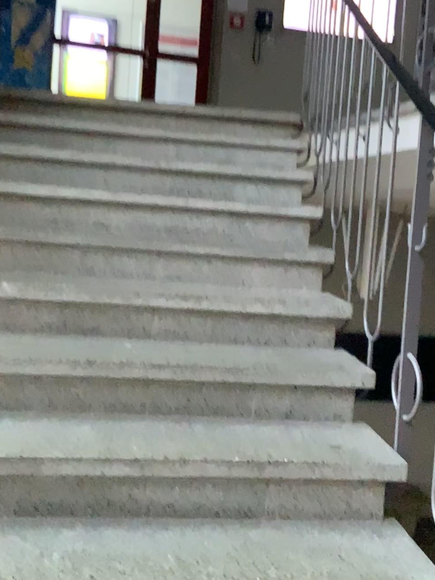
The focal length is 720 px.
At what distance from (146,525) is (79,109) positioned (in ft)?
8.45

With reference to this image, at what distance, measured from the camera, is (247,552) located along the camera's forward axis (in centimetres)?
164

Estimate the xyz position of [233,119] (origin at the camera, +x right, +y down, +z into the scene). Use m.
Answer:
(0.09, -0.91, 3.80)

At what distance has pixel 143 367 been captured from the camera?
2046mm

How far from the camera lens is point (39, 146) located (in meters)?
3.20

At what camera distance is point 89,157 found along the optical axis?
322 cm

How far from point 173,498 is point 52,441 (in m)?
0.33

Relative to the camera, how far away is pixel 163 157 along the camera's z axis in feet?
11.1

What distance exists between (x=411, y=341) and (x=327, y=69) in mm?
2031

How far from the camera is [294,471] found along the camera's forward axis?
1800mm

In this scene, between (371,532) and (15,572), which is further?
(371,532)

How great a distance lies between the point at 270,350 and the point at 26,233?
42.2 inches

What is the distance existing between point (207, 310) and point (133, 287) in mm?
271

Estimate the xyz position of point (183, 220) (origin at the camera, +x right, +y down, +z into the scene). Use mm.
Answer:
(-135, -278, 2856)

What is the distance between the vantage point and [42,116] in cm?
362

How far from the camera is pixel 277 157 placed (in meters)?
3.48

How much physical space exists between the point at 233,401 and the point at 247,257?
725 millimetres

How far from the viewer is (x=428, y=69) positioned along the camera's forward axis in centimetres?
293

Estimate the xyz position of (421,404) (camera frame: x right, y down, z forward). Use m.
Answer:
(0.54, 0.30, 1.89)
